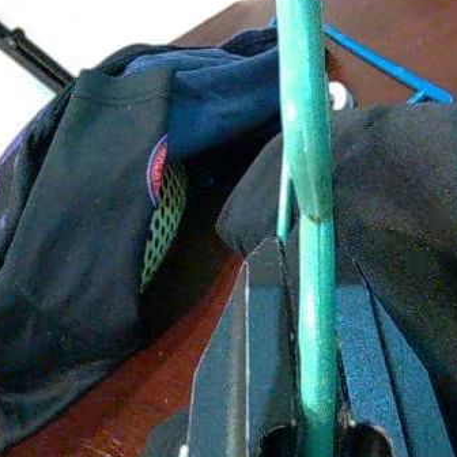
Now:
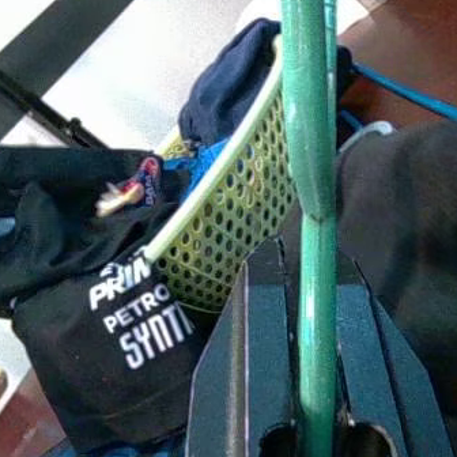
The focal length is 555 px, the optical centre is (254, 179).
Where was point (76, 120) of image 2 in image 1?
[20, 30]
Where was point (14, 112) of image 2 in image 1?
out of view
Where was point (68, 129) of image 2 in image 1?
[11, 40]
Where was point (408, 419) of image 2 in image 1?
on the gripper
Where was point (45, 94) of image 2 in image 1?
out of view
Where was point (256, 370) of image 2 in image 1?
on the gripper
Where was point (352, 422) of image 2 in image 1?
on the gripper
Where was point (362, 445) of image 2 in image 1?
on the gripper
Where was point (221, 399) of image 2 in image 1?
on the gripper
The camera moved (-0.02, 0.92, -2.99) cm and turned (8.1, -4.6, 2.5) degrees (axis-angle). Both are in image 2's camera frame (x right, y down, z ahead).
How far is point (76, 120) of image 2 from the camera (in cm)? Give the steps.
Same point in image 1: (20, 30)
Lens distortion: small
With the camera's turn undone = (20, 30) rotated by (-8.1, 4.6, -2.5) degrees = (72, 123)
Disparity in x = 72 - 76 = -4 px, too small to triangulate
Estimated depth ~ 96.5 cm
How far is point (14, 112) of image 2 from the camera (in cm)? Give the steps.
Same point in image 1: out of view, so can't triangulate
Estimated depth ~ 93.9 cm
